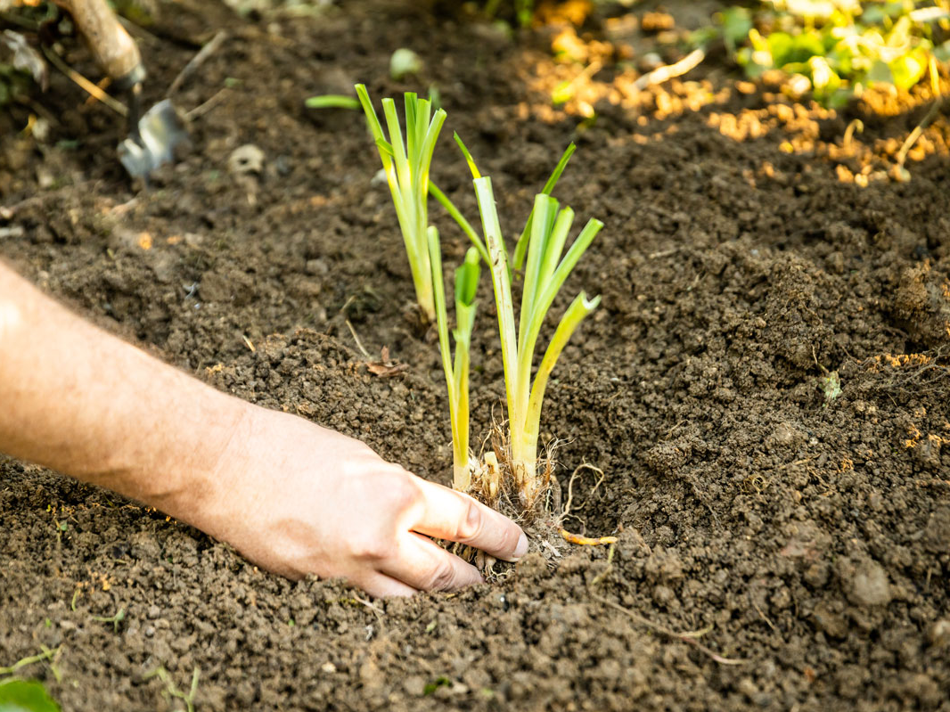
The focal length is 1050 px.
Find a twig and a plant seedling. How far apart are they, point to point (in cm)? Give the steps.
Twig: at (670, 633), depth ≈ 45.8 cm
Plant seedling: at (532, 320), depth ≈ 50.0 cm
Difference in the image plane ≈ 14.9 cm
Depth difference = 50.0 - 45.8 = 4.2 cm
Straight-line distance = sqrt(difference in the image plane^2 + depth difference^2) = sqrt(14.9^2 + 4.2^2) = 15.5 cm
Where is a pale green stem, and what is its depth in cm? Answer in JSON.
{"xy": [500, 290], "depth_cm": 51.3}
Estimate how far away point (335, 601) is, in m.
0.475
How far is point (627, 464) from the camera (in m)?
0.555
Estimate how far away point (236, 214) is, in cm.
69.6
